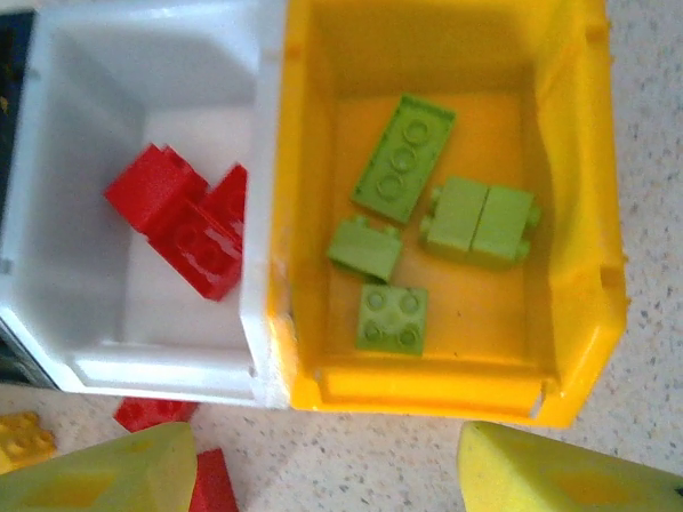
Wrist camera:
[request] In photo terms, if a rope tied to the white bin near [123, 77] is pulled rightwards, does the white bin near [123, 77] move away from the centre or toward the centre?
A. away from the centre
B. toward the centre
[reply] B
[request] As a diptych made by cutting this image in two, which panel omits the part of the yellow bin near [521, 340], left or right?
A. left
B. right
[reply] A
